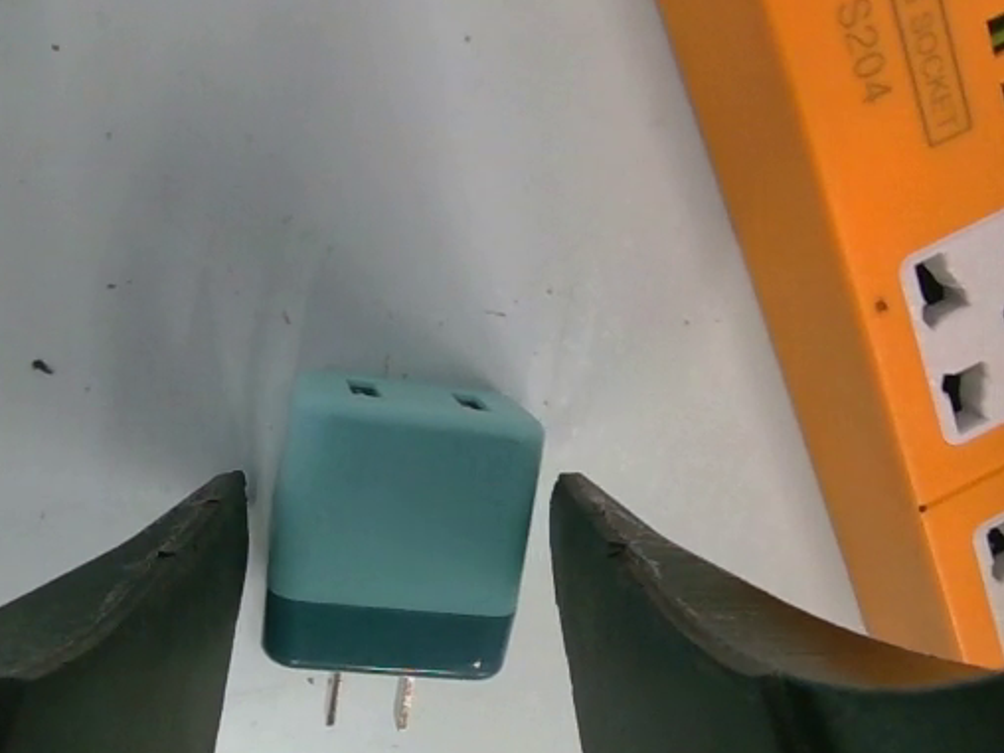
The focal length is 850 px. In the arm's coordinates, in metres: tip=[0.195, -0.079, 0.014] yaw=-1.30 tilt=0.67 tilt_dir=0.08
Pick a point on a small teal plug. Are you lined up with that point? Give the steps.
Small teal plug: pixel (408, 479)
Where the gripper would land, going straight down: (396, 501)
Gap right in the image ≈ -0.001 m
Gap up in the image ≈ 0.011 m
Image right, in the arm's axes = (cos(yaw), sin(yaw)) = (cos(-1.30), sin(-1.30)) = (0.267, -0.964)
Image up, in the arm's axes = (-sin(yaw), cos(yaw)) = (0.964, 0.267)
Move = gap right × image right + gap up × image up = -0.001 × (0.267, -0.964) + 0.011 × (0.964, 0.267) = (0.010, 0.004) m
Target = tip + move = (0.195, -0.079) + (0.010, 0.004) = (0.205, -0.075) m
Length of the move = √(0.010² + 0.004²) = 0.011 m
Lined up (within 0.02 m)? 0.011 < 0.02, so yes
